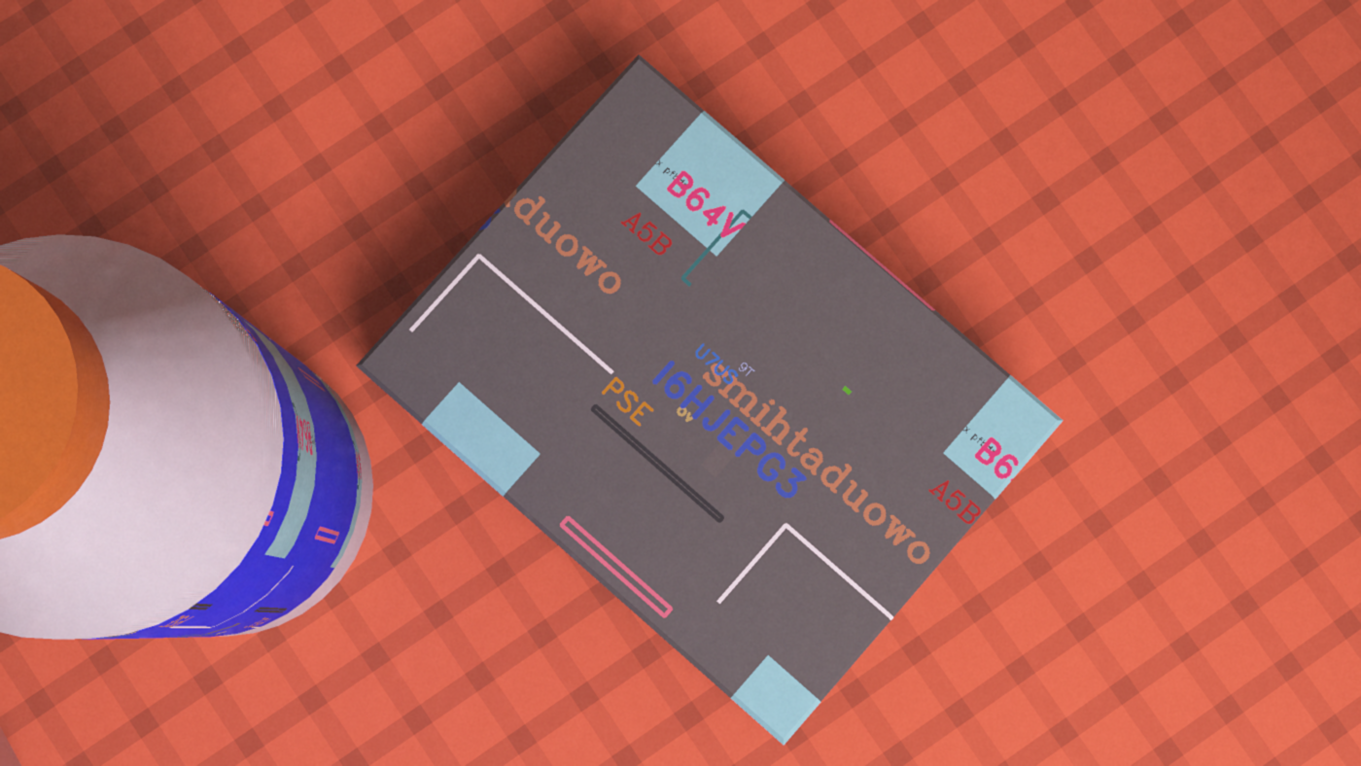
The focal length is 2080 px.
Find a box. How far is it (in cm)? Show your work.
Pixel: (710, 397)
Edge pixels: (495, 213), (923, 582)
Size in the image = sqrt((923 - 495)^2 + (582 - 213)^2) = 565 px
Actual size: about 9.3 cm
Depth = focal length * actual size / size in the image = 2080 * 9.3 / 565 = 34.2 cm
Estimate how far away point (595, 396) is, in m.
0.340
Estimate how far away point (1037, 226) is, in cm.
37.3
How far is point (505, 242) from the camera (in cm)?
34.3
